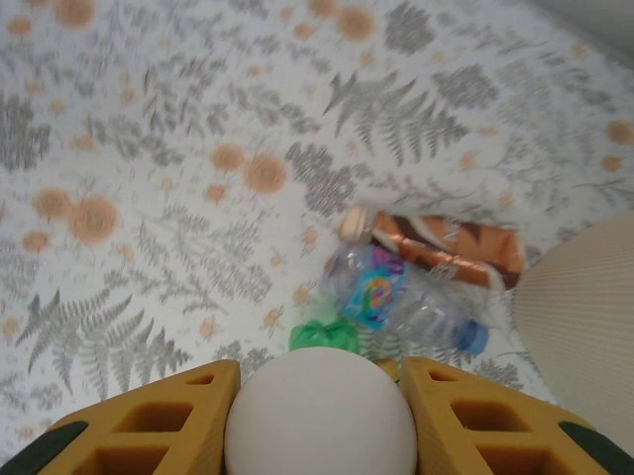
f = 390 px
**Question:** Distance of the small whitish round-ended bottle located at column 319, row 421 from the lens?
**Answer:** ~74 millimetres

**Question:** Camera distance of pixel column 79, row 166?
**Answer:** ~382 millimetres

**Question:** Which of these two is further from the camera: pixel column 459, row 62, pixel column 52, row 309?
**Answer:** Pixel column 459, row 62

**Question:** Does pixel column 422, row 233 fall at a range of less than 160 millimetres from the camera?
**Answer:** No

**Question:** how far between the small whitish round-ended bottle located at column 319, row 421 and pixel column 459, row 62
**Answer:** ~449 millimetres

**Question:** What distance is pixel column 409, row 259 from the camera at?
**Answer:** ~362 millimetres

